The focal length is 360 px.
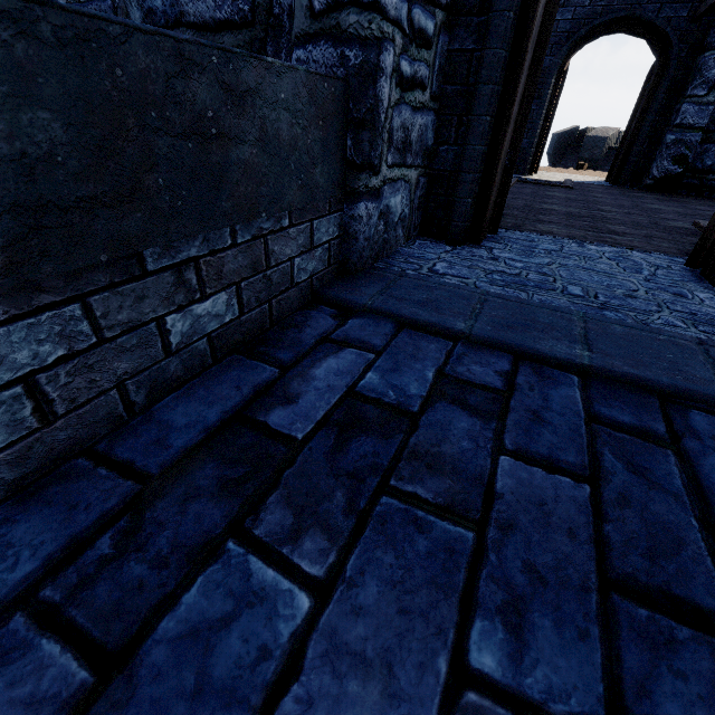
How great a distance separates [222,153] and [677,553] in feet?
5.82

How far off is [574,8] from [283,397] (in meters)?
10.2

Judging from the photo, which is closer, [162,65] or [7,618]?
[7,618]

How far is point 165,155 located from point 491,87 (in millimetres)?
2402

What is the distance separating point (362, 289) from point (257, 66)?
3.69 ft

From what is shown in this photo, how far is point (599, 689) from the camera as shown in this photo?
0.68 metres

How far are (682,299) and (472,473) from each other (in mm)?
2259

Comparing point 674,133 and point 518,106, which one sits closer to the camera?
point 518,106

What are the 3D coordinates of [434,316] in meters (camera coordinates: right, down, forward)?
(0.40, -0.21, 1.87)

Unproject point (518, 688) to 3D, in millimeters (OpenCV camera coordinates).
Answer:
(309, 634, 685)

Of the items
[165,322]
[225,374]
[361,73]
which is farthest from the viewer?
[361,73]

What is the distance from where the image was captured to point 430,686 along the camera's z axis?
2.22ft

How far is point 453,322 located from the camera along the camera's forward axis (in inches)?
72.0

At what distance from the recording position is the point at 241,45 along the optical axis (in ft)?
6.89

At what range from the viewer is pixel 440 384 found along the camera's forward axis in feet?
4.93

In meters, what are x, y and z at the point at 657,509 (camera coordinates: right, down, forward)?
(0.85, 0.43, 1.02)

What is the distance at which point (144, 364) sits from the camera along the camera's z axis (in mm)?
1191

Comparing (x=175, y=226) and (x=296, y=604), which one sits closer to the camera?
(x=296, y=604)

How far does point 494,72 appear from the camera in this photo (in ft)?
7.90

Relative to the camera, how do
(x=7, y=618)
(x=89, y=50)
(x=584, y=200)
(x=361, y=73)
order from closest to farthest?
1. (x=7, y=618)
2. (x=89, y=50)
3. (x=361, y=73)
4. (x=584, y=200)

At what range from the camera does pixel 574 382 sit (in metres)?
1.52

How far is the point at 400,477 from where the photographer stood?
3.55 ft

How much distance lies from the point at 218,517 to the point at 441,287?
5.81 feet
